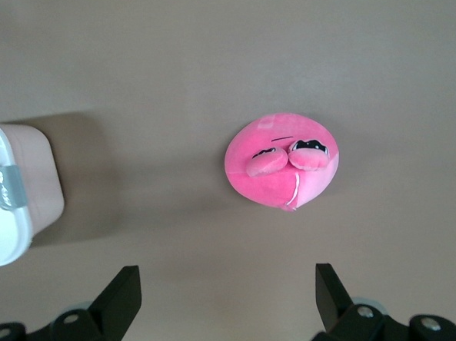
**Would denying that the lid is to the left of the toy be a mistake?
[a] yes [b] no**
[a]

**If an outpainting tool extended the scene outward past the toy, away from the lid, which border would grow, left or right?
[a] left [b] right**
[b]

